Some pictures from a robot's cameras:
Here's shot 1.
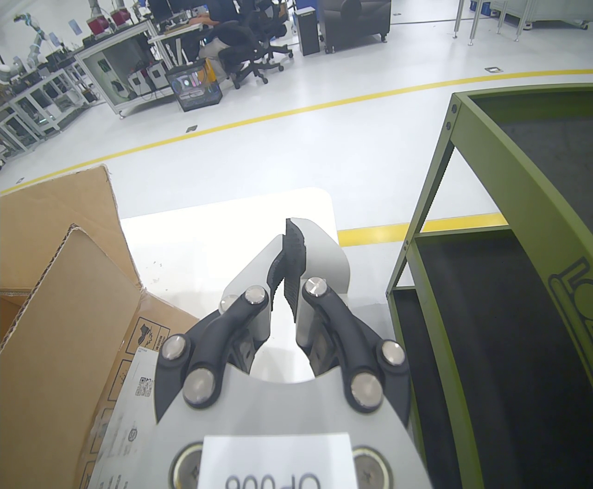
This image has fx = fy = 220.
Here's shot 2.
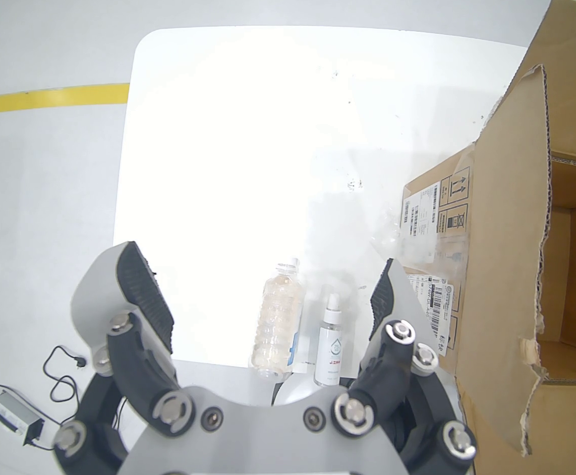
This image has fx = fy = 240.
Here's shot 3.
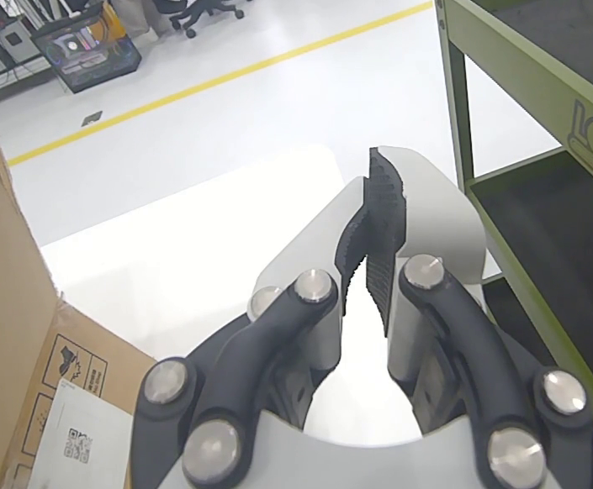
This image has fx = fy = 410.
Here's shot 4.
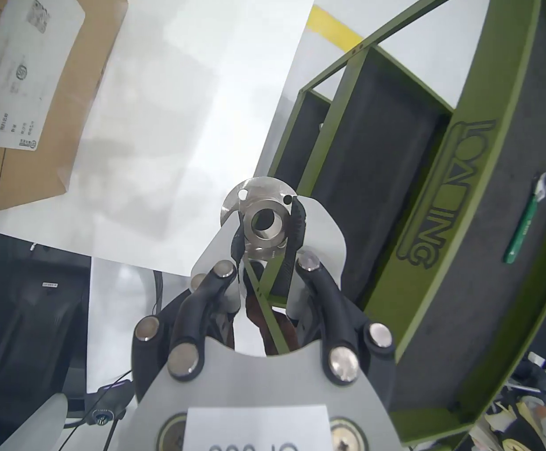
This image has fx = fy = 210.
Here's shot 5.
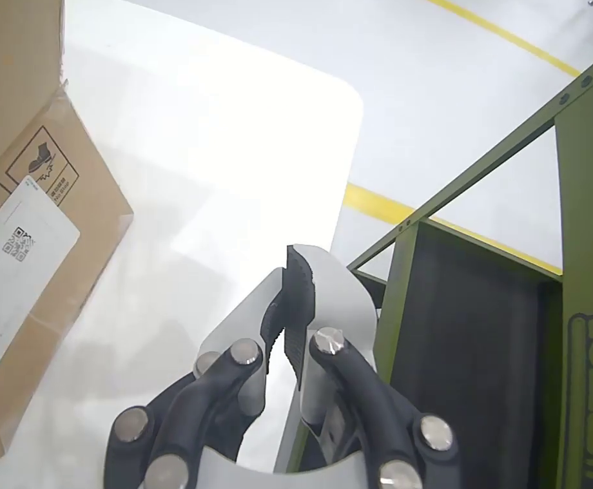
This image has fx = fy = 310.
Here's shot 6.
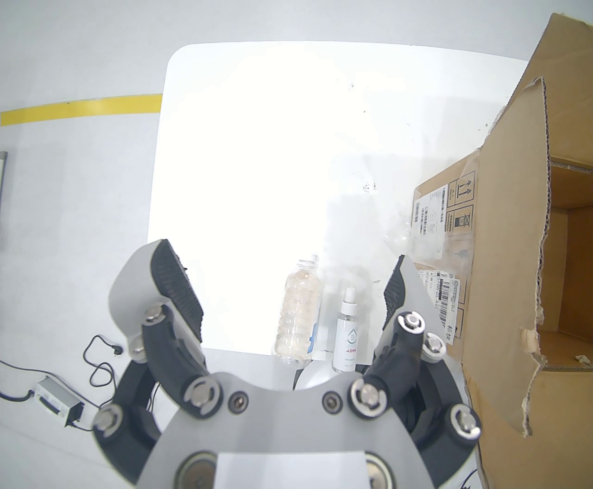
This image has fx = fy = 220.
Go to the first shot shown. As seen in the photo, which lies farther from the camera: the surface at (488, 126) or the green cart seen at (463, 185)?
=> the green cart seen at (463, 185)
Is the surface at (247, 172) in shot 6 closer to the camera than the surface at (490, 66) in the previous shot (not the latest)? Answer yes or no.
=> yes
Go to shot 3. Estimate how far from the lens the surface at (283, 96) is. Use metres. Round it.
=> about 1.8 m
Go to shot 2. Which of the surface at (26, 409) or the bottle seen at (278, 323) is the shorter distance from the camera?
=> the bottle seen at (278, 323)
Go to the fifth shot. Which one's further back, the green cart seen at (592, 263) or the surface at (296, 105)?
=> the surface at (296, 105)
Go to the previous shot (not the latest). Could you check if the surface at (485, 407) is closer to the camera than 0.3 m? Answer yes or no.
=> no
